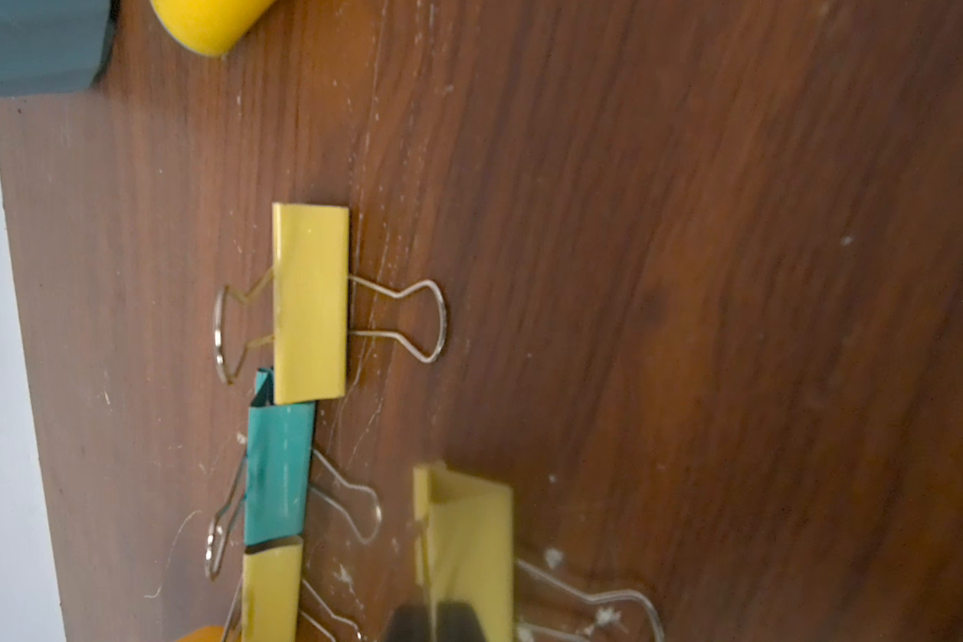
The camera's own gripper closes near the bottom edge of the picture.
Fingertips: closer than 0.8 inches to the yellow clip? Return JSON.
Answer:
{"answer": false}
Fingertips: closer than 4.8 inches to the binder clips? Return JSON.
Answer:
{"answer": true}
